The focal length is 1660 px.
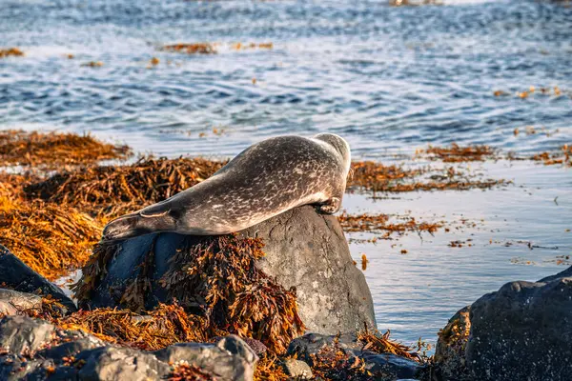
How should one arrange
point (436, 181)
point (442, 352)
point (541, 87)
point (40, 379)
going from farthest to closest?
point (541, 87), point (436, 181), point (442, 352), point (40, 379)

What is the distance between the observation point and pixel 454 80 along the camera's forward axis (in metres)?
42.9

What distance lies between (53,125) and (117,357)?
93.8 feet

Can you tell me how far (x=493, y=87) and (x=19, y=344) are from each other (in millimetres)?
33928

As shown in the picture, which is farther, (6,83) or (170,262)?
(6,83)

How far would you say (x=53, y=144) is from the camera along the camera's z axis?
28797mm

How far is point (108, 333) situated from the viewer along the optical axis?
9.60 meters

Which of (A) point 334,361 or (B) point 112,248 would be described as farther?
(B) point 112,248

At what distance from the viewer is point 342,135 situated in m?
31.1

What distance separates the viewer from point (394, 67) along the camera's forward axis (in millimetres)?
48875

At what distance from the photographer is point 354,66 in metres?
50.1

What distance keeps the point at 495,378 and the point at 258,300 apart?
2.64 m

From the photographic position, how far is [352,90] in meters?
41.2

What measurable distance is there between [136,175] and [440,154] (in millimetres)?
7788

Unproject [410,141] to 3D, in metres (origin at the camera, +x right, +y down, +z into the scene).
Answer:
(2.22, -0.88, 29.73)

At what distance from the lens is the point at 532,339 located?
316 inches

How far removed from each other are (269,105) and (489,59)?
14035mm

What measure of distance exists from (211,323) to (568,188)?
1099 cm

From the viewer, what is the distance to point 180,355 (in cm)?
719

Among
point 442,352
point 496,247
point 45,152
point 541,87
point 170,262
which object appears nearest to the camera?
point 442,352

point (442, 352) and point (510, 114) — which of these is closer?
point (442, 352)

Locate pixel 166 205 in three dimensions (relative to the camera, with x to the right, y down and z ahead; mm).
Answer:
(-786, 97, 10930)

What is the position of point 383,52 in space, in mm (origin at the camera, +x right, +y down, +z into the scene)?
(3299, -4651, 56187)
